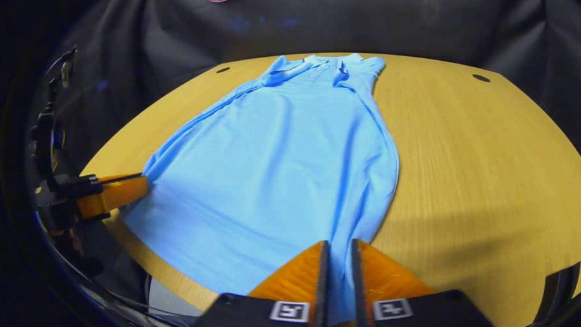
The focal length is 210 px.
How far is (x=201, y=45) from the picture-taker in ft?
2.056

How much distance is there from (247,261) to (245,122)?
237 millimetres

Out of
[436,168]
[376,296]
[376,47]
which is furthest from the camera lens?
[376,47]

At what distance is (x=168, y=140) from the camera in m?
0.327

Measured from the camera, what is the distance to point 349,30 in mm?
526

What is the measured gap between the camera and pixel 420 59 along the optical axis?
489mm

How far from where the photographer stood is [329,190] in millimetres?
195

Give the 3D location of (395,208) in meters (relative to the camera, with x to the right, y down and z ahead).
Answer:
(0.093, 0.047, 0.165)

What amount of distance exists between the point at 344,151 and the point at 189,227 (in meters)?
0.201

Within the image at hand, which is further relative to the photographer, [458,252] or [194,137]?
[194,137]

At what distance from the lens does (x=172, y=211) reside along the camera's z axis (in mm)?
217

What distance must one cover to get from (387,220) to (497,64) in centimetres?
83.8

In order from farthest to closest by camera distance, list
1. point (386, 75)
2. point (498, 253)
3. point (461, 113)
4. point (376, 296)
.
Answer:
point (386, 75)
point (461, 113)
point (498, 253)
point (376, 296)

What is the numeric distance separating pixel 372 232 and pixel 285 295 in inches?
4.00

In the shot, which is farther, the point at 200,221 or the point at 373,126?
the point at 373,126

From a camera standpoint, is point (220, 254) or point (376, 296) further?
point (220, 254)

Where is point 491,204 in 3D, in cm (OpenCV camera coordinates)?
(19.7, 5.1, 13.0)

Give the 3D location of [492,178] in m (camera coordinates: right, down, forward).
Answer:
(0.223, 0.022, 0.149)

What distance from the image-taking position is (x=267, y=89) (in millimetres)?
403

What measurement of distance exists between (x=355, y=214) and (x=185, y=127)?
1.122 ft

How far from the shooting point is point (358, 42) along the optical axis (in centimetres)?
55.3

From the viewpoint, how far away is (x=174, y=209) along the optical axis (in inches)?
8.62

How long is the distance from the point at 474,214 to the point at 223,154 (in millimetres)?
308
